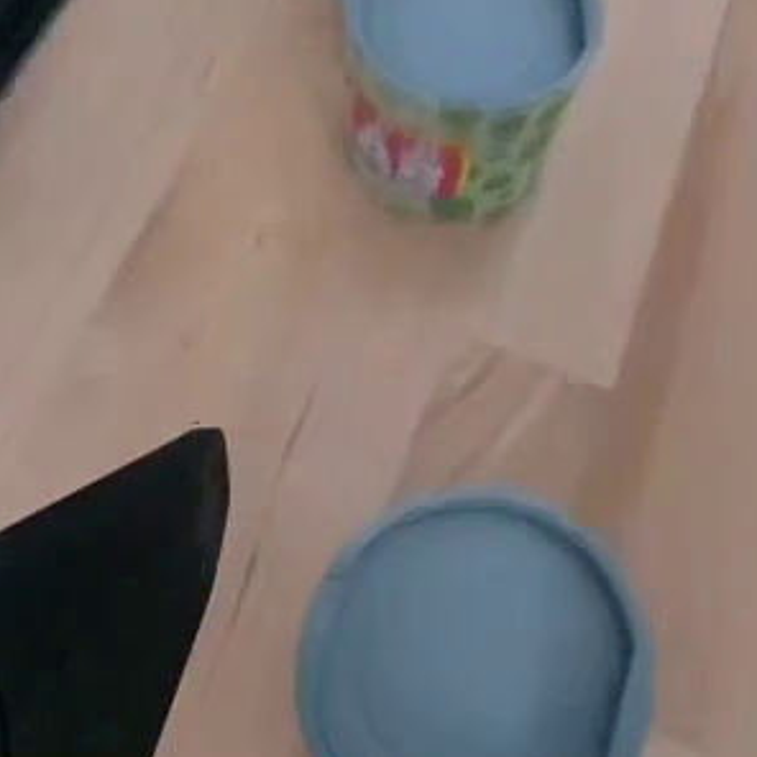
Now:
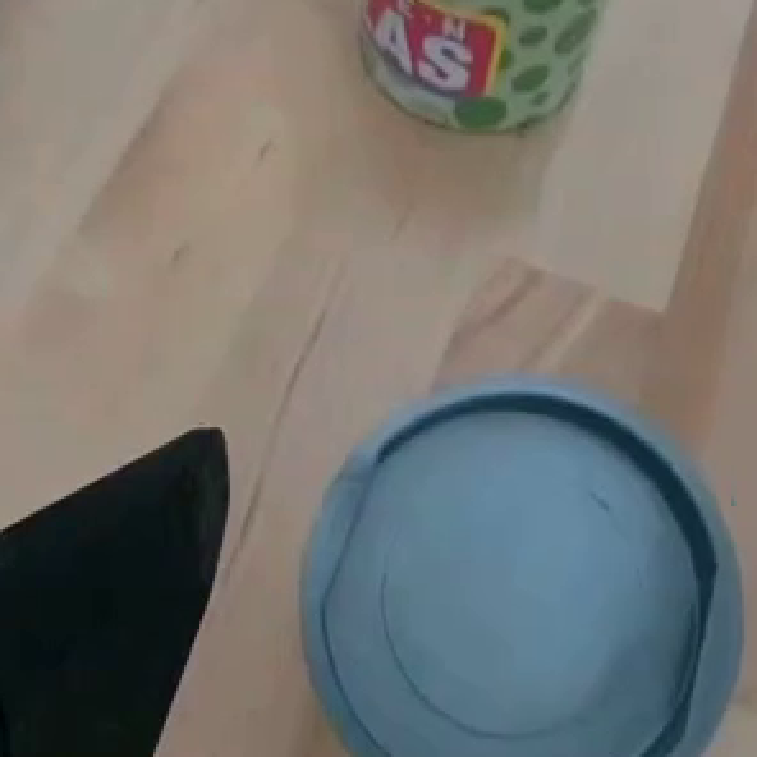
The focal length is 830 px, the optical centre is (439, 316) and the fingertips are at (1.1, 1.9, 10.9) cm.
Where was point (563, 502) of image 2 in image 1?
[513, 588]
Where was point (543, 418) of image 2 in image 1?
[499, 517]
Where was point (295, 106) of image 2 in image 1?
[287, 194]
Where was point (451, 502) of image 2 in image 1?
[421, 589]
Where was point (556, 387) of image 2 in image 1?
[511, 491]
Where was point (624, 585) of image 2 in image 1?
[557, 652]
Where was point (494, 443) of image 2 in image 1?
[458, 541]
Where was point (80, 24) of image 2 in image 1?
[91, 116]
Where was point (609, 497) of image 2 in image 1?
[551, 584]
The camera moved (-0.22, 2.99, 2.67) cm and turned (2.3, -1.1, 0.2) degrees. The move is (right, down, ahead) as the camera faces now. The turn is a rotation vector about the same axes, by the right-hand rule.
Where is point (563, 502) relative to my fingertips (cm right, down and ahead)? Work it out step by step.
Same point in image 1: (513, 588)
Lens distortion: small
Without the rotation = (513, 588) rotated by (-2.3, 1.1, -0.2) degrees = (531, 626)
Parallax in y = 626 − 502 = 124 px
Pixels from centre = 626 − 316 = 310 px
Depth = (focal length × move down − pixels from centre × move ahead) / parallax = (830 × 2.99 − 310 × 2.67) / 124 = (2481.7 − 827.7) / 124 = 1654 / 124 = 13.3 cm
Right of the camera = (x − centre x) × depth / focal length = (563 − 439) × 13.3 / 830 = 2.0 cm
Down from the camera = (y − centre y) × depth / focal length = (502 − 316) × 13.3 / 830 = 3.0 cm
Offset = (right, down, depth) − fingertips = (2.0, 3.0, 13.3) − (1.1, 1.9, 10.9) = (0.9, 1.1, 2.4) cm
Between the fingers? no
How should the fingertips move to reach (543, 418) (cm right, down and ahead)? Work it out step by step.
Same point in image 1: (499, 517)
Lens distortion: small
Without the rotation = (499, 517) rotated by (-2.3, 1.1, -0.2) degrees = (517, 553)
Parallax in y = 553 − 418 = 135 px
Pixels from centre = 553 − 316 = 237 px
Depth = (focal length × move down − pixels from centre × move ahead) / parallax = (830 × 2.99 − 237 × 2.67) / 135 = (2481.7 − 632.79) / 135 = 1848.91 / 135 = 13.7 cm
Right of the camera = (x − centre x) × depth / focal length = (543 − 439) × 13.7 / 830 = 1.7 cm
Down from the camera = (y − centre y) × depth / focal length = (418 − 316) × 13.7 / 830 = 1.7 cm
Offset = (right, down, depth) − fingertips = (1.7, 1.7, 13.7) − (1.1, 1.9, 10.9) = (0.6, -0.2, 2.8) cm
Between the fingers? no
